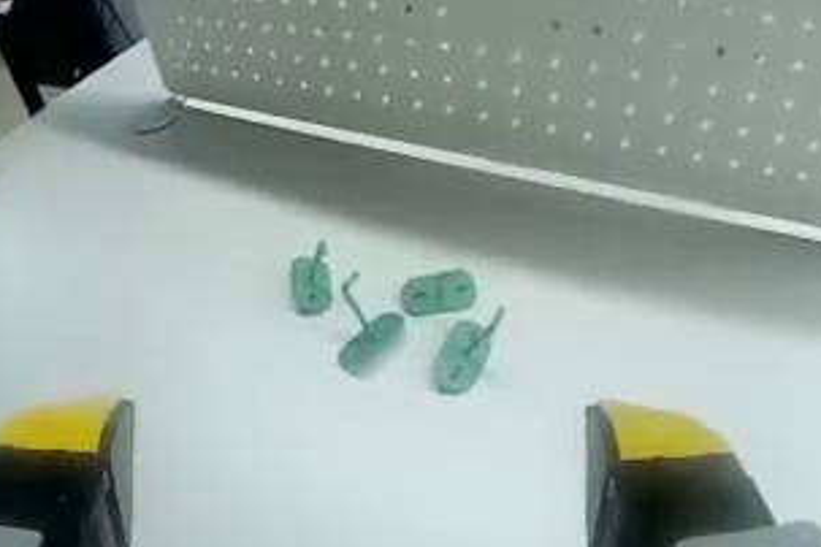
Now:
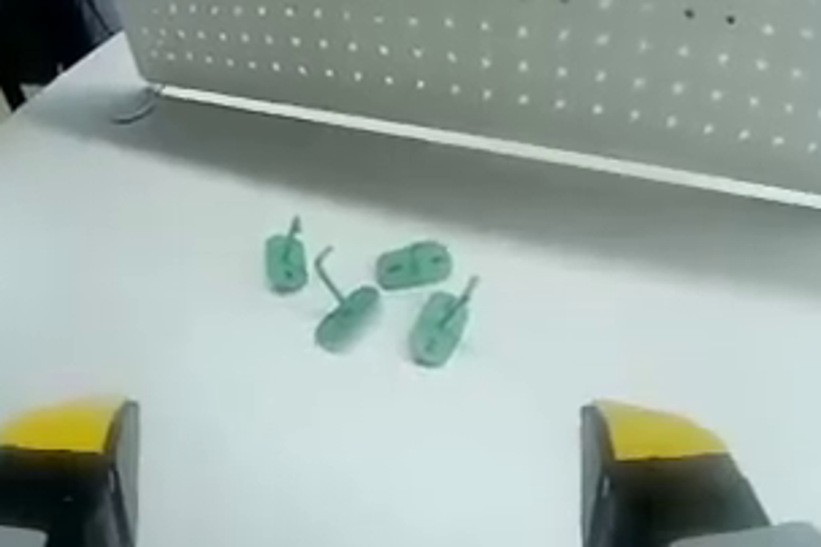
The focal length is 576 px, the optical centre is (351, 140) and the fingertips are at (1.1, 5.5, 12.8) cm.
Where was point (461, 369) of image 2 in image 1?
[484, 398]
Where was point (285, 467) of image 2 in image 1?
[304, 487]
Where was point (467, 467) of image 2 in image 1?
[486, 494]
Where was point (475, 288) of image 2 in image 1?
[501, 319]
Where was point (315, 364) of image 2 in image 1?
[336, 386]
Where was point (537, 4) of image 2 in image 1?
[569, 35]
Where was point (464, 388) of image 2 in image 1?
[485, 416]
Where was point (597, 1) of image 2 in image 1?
[629, 35]
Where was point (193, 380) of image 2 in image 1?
[209, 393]
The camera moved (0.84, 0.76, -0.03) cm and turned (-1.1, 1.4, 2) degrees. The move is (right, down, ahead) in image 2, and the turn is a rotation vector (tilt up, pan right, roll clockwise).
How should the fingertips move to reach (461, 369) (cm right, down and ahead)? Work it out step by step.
Match in image 1: (484, 398)
Lens distortion: too large to triangulate
Depth ≈ 28.1 cm
Right of the camera ≈ 5.8 cm
Down from the camera ≈ 12.0 cm
From the fingertips = (right, down, depth) - fingertips = (5.8, 12.0, 28.1) - (1.1, 5.5, 12.8) = (4.7, 6.5, 15.3) cm
Between the fingers? no
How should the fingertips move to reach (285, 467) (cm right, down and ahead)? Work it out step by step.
Match in image 1: (304, 487)
Lens distortion: too large to triangulate
Depth ≈ 25.1 cm
Right of the camera ≈ -3.3 cm
Down from the camera ≈ 16.2 cm
From the fingertips = (right, down, depth) - fingertips = (-3.3, 16.2, 25.1) - (1.1, 5.5, 12.8) = (-4.4, 10.7, 12.3) cm
Between the fingers? no
